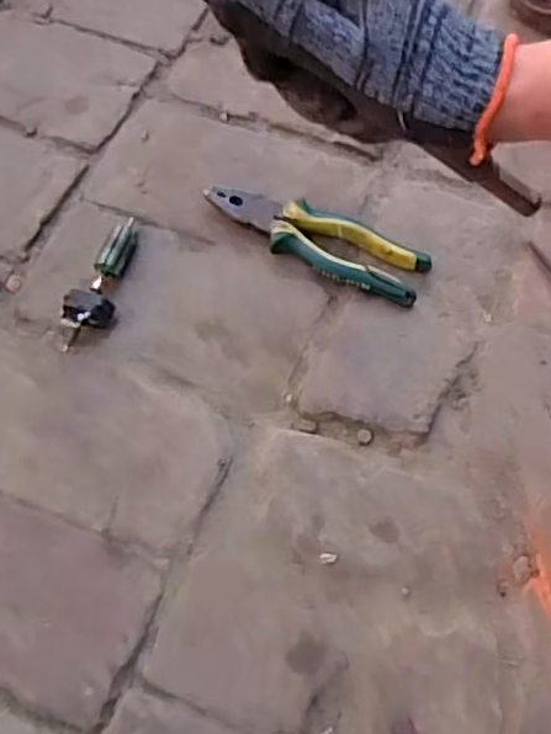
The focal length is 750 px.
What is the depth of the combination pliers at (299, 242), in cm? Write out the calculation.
Edge pixels: (203, 193), (415, 292)
Physical size across the view: about 19.3 cm
Apparent size = sqrt((415 - 203)^2 + (292 - 193)^2) = 234 px
Distance from the camera = focal length * physical size / apparent size = 750 * 19.3 / 234 = 61.9 cm
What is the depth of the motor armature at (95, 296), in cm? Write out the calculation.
Edge pixels: (132, 218), (62, 350)
Physical size across the view: about 11.9 cm
Apparent size = sqrt((132 - 62)^2 + (350 - 218)^2) = 149 px
Distance from the camera = focal length * physical size / apparent size = 750 * 11.9 / 149 = 59.9 cm
